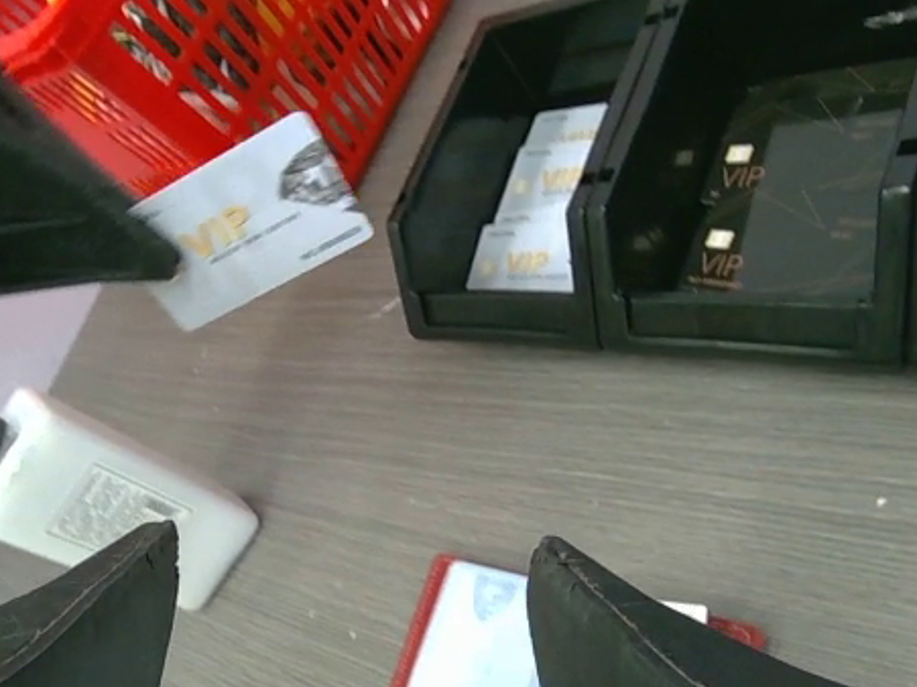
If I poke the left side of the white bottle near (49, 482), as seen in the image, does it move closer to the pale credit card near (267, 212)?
Yes
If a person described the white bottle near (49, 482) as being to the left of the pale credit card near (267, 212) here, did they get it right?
Yes
